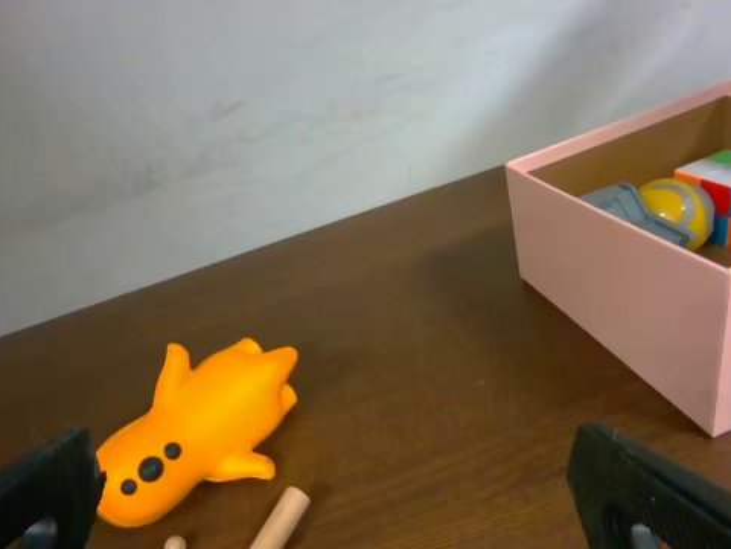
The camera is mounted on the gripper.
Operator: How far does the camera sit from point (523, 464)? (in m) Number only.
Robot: 0.28
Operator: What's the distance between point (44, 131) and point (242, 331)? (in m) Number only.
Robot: 0.33
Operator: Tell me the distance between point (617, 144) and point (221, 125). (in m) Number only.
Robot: 0.40
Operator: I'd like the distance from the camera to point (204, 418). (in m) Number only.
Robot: 0.30
